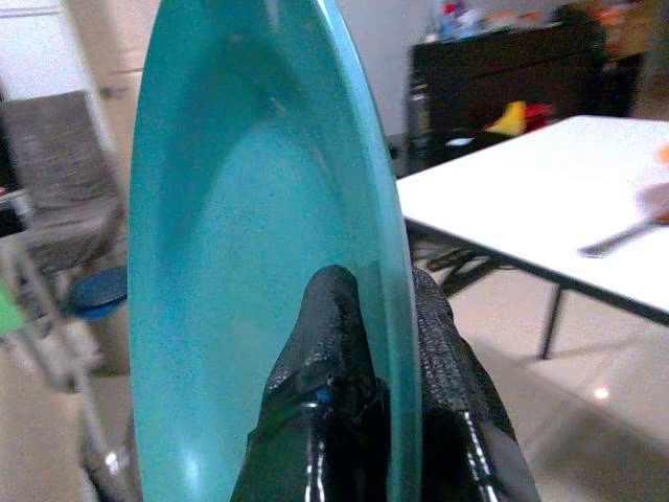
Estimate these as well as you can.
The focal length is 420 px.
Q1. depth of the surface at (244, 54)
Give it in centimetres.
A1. 11.7 centimetres.

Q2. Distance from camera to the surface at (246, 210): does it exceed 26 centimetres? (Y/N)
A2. N.

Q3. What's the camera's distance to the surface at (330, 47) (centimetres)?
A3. 6.6 centimetres.

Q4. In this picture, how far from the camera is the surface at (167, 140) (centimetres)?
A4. 16.2 centimetres.

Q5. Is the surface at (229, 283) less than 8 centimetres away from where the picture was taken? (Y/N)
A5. N.

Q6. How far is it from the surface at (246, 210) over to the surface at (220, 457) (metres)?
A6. 0.103 metres.

